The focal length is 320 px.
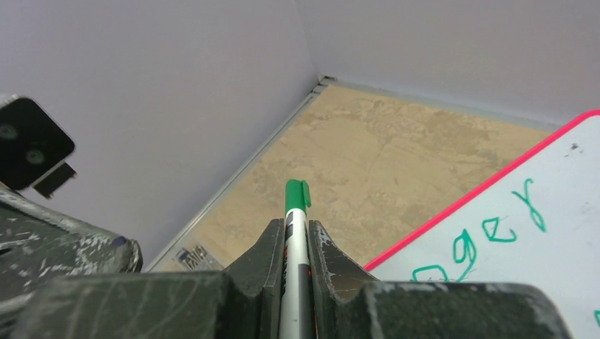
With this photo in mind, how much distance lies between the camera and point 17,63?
0.404 metres

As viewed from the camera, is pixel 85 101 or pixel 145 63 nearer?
pixel 85 101

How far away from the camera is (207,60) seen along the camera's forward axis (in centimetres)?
59.4

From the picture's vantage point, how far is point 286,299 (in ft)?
0.316

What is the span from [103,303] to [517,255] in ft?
1.051

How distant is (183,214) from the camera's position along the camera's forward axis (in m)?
0.666

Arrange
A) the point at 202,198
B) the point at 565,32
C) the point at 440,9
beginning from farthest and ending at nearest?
the point at 202,198 > the point at 440,9 > the point at 565,32

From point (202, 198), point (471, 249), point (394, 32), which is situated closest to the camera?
point (471, 249)

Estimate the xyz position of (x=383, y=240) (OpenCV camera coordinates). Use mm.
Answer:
(125, 107, 481)

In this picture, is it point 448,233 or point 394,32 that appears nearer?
point 448,233

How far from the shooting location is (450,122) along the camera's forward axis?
0.582 m

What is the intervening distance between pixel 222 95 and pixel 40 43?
29.2 centimetres

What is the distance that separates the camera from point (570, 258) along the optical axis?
0.877ft

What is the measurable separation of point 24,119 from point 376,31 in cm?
58.4

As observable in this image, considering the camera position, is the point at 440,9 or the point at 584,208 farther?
the point at 440,9

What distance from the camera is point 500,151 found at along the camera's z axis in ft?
1.681

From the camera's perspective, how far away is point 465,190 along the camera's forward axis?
48.9 cm

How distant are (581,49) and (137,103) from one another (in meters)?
0.656

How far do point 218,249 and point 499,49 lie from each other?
22.29 inches

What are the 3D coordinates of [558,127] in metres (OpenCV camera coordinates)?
(0.416, -0.068, 0.507)

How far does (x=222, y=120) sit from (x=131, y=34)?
8.84 inches

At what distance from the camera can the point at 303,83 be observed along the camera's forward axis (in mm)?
804

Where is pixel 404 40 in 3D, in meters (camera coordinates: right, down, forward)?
(0.194, -0.238, 0.593)
